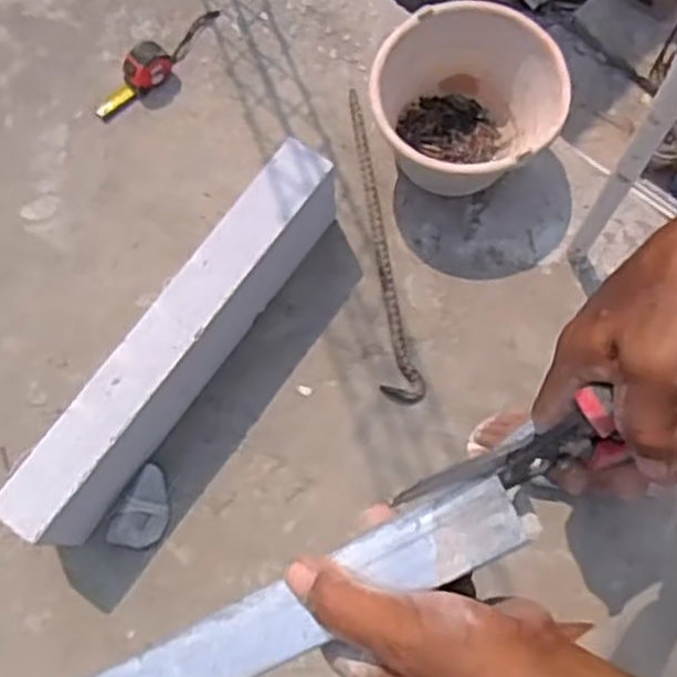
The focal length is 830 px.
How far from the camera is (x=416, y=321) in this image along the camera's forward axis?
1293 millimetres

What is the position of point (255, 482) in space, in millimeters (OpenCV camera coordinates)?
(-118, 205, 1234)

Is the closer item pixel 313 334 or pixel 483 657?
pixel 483 657

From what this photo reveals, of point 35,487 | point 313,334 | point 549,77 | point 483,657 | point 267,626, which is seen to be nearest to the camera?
point 483,657

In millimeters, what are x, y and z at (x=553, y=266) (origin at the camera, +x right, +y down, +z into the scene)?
(344, -115, 1311)

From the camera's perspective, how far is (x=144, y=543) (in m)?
1.20

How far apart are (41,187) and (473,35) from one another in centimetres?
73.2

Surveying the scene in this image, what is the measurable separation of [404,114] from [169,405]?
0.60 meters

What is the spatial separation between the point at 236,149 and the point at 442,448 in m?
0.59

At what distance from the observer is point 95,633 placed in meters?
1.19

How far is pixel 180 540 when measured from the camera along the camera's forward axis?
3.975 feet

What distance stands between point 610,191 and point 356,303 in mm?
425

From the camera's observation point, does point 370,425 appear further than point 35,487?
Yes

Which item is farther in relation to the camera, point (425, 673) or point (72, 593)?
point (72, 593)

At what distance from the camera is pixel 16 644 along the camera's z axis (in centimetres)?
118.7

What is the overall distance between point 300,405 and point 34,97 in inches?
27.36

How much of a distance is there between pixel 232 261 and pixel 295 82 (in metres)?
0.46

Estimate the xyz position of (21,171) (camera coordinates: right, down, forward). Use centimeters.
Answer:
(-51.6, -27.3, 136.9)

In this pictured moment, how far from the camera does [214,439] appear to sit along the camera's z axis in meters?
1.25

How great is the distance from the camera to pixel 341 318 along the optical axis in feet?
4.21

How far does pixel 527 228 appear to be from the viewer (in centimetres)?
134.6

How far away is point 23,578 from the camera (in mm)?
1207

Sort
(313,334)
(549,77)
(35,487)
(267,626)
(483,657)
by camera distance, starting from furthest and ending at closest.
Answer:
(313,334) > (549,77) > (35,487) > (267,626) > (483,657)
